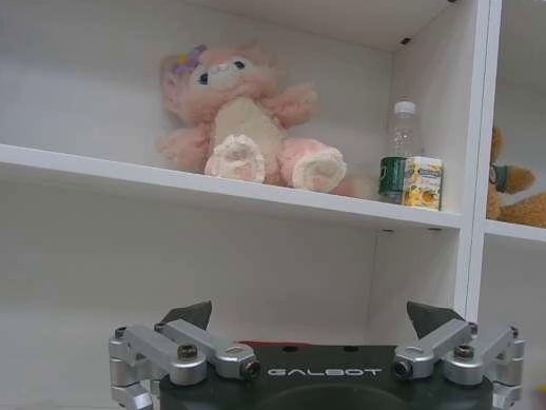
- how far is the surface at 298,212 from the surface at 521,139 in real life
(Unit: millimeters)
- I get 578mm.
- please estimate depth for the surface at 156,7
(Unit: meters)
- 0.691m, roughly.
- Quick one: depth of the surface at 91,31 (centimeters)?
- The surface at 91,31 sits about 66.8cm away.
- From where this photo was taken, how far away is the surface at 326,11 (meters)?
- It's 0.677m away.
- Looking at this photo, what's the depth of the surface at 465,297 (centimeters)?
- I'd say 51.7cm.
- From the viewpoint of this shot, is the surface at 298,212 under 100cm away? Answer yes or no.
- yes
